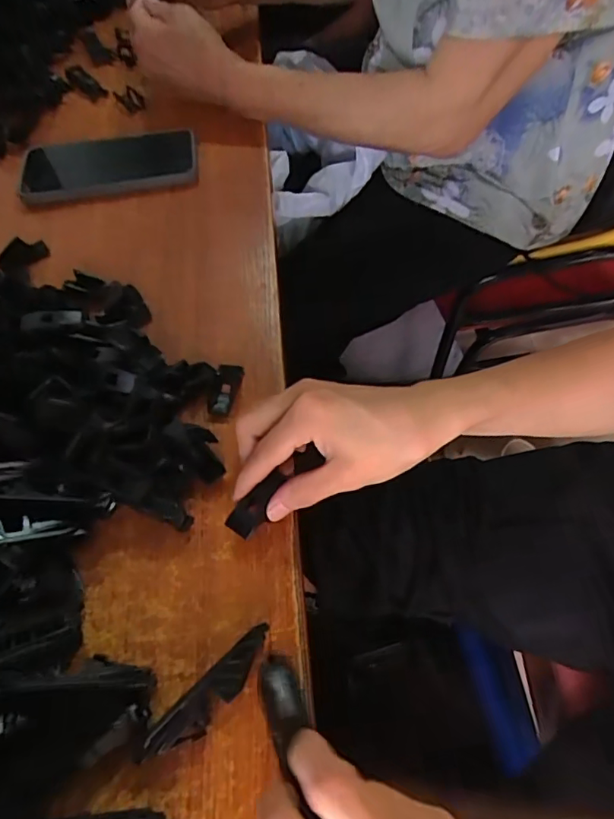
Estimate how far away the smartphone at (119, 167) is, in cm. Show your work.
Edges: (20, 178), (197, 155)
Physical span across the view ≈ 17.1 cm
Span in the image = √((197 - 20)² + (178 - 155)²) = 178 px
Focal length ≈ 530 px
Distance from the camera = focal length × physical span / span in the image = 530 × 17.1 / 178 = 50.9 cm
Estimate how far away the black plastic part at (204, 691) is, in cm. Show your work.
Edges: (269, 627), (140, 760)
Physical span across the view ≈ 9.3 cm
Span in the image = √((269 - 140)² + (760 - 627)²) = 185 px
Distance from the camera = focal length × physical span / span in the image = 530 × 9.3 / 185 = 26.6 cm
